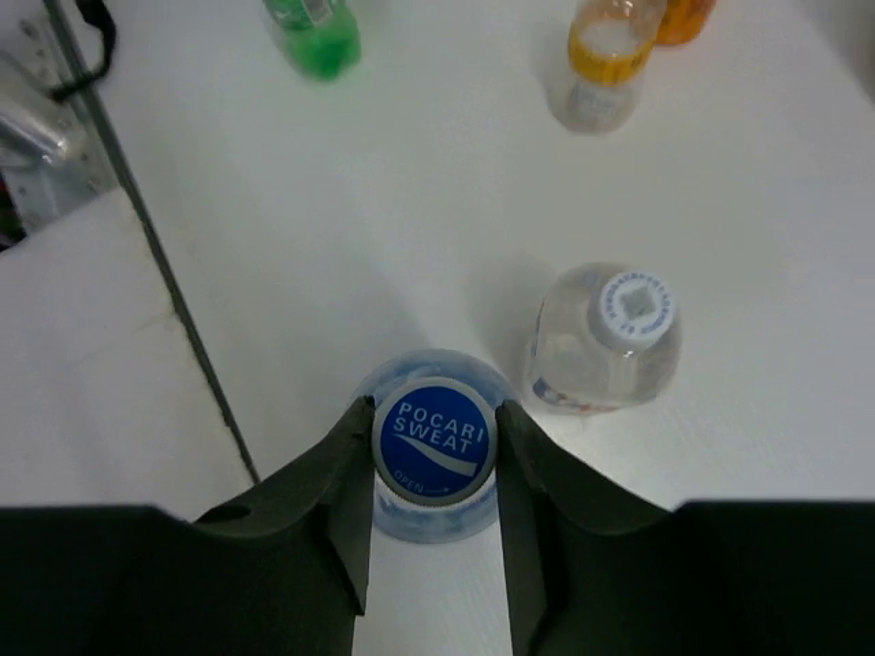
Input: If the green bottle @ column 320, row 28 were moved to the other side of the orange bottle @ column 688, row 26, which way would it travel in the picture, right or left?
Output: right
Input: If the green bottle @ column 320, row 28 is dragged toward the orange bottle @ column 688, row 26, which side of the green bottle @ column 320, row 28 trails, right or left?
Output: left
